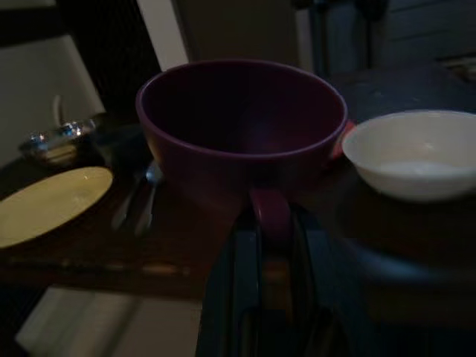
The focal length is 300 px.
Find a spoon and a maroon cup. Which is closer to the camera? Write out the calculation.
Spoon: at (154, 176), depth ≈ 44.3 cm
Maroon cup: at (242, 132), depth ≈ 17.7 cm
Comparison: 17.7 < 44.3
Closer: maroon cup
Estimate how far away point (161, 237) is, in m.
0.344
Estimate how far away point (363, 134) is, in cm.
35.9
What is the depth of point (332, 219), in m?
0.306
